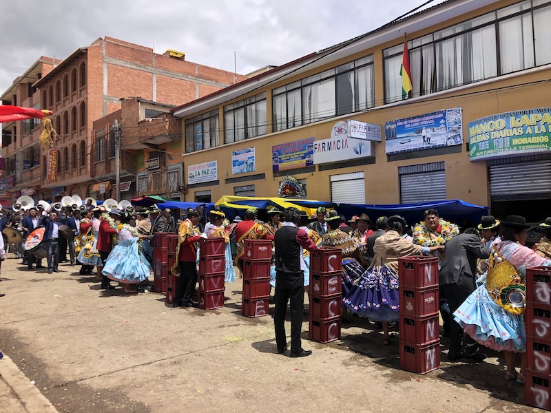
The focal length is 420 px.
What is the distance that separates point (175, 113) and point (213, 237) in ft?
61.9

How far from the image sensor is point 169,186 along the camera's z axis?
87.6 feet

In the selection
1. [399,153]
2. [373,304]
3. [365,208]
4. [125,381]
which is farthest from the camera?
[399,153]

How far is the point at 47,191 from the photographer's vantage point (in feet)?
141

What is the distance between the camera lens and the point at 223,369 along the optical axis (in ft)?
16.3

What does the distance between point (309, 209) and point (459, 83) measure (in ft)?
20.5

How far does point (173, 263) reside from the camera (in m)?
8.45

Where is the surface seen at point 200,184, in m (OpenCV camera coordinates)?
(-4.40, -1.32, 24.59)

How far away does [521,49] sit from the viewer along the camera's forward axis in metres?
12.1

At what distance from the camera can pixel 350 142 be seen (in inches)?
634

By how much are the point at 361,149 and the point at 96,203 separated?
51.5 ft

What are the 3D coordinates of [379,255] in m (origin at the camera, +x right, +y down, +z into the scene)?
(1.47, 0.69, 5.93)

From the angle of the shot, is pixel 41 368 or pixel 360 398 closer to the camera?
pixel 360 398

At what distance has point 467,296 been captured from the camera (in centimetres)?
536

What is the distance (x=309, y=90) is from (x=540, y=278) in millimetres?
15650

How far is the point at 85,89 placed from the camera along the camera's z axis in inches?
1287

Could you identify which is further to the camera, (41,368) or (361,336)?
(361,336)

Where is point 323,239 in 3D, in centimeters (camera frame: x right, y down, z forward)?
(85, 58, 742)

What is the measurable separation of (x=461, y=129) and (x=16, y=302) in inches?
503

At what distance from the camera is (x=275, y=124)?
20.1 m

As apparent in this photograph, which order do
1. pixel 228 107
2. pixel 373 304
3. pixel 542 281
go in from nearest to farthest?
pixel 542 281, pixel 373 304, pixel 228 107

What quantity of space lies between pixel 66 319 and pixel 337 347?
4750 millimetres

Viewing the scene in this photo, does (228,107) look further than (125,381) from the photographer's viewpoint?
Yes
